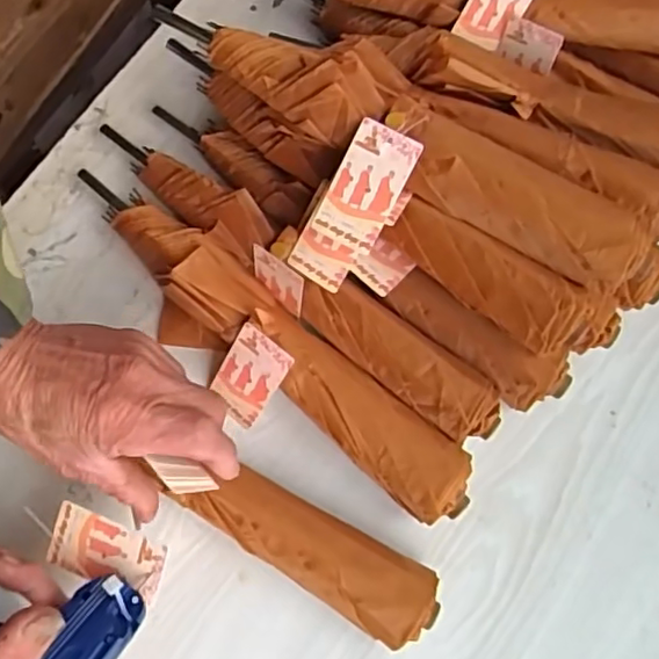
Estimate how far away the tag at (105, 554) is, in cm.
41.1
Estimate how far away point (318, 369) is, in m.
0.442
